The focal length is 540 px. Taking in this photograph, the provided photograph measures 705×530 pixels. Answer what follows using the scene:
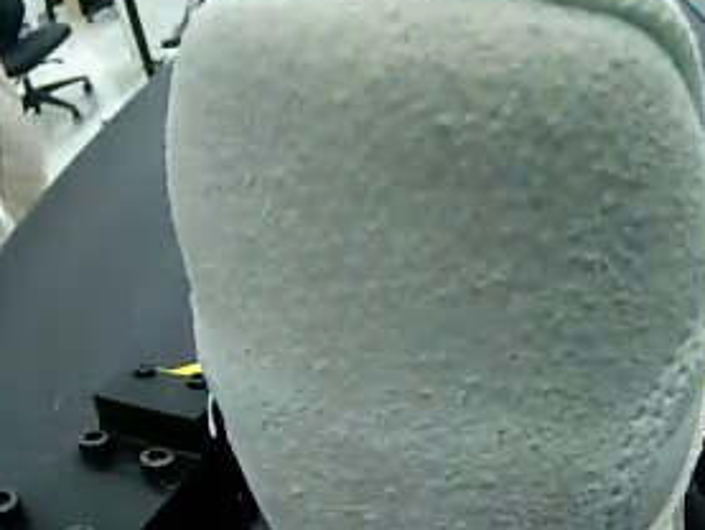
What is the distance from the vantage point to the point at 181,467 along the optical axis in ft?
0.256

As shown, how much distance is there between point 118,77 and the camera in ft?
8.558

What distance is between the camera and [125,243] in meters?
0.219

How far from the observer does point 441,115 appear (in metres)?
0.047

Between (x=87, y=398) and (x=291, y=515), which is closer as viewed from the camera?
(x=291, y=515)

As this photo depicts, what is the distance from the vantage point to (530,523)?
2.35 inches

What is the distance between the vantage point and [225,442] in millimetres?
87

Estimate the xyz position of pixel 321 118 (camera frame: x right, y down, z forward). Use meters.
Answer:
(-0.003, -0.014, 0.051)

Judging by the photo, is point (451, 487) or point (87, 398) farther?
point (87, 398)

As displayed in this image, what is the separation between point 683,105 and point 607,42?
0.036ft

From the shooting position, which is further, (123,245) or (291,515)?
(123,245)

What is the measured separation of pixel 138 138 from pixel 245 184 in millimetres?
266

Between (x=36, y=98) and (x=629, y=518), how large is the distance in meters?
2.875

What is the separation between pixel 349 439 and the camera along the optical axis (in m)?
0.063

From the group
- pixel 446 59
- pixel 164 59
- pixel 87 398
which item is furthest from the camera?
pixel 164 59

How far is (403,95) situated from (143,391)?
7.1cm

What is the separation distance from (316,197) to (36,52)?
8.279ft

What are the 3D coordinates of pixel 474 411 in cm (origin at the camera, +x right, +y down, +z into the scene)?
(1.3, 1.6, 5.7)

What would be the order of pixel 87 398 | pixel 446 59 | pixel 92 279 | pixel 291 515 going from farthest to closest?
pixel 92 279 → pixel 87 398 → pixel 291 515 → pixel 446 59

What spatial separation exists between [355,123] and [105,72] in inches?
125.18

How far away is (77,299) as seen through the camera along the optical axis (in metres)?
0.199

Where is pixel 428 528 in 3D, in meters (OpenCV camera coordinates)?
(0.008, 0.034, 0.064)

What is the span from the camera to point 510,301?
0.171 feet
